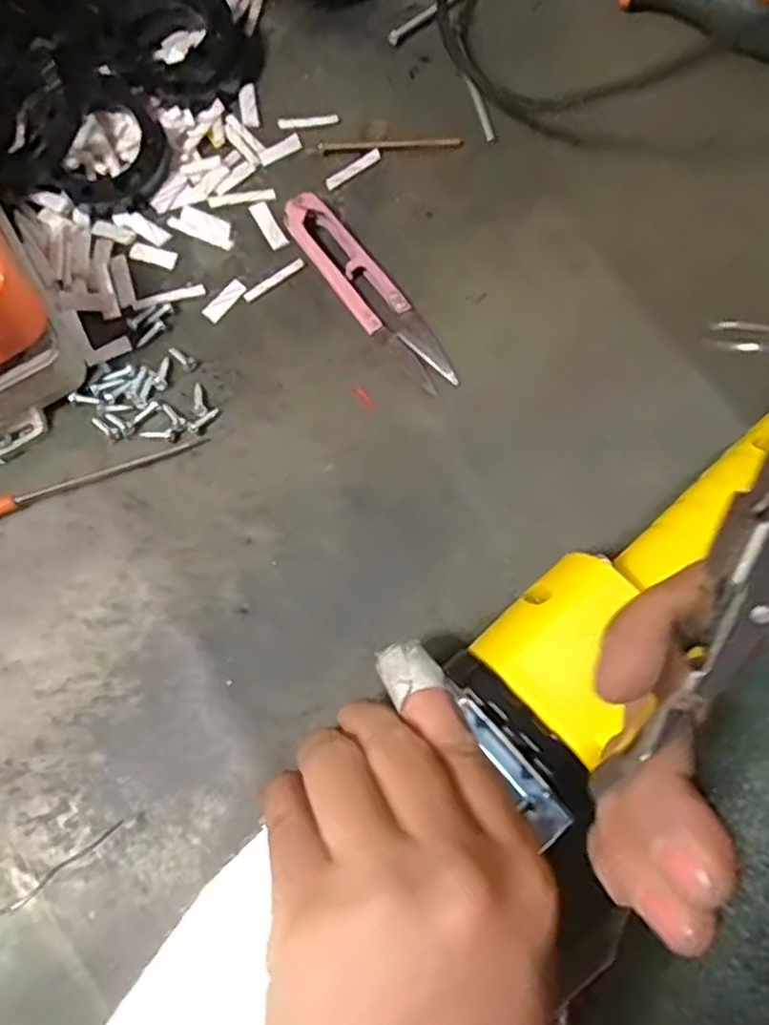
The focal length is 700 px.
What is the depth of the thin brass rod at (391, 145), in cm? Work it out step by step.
Edge pixels: (318, 149), (464, 142)
Actual size: about 6.5 cm
Size in the image = sqrt((464 - 318)^2 + (149 - 142)^2) = 146 px
Distance = focal length * actual size / size in the image = 700 * 6.5 / 146 = 31.2 cm
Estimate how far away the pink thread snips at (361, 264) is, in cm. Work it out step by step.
Edge pixels: (296, 194), (453, 386)
Actual size: about 10.3 cm
Size in the image = sqrt((453 - 296)^2 + (386 - 194)^2) = 248 px
Distance = focal length * actual size / size in the image = 700 * 10.3 / 248 = 29.1 cm
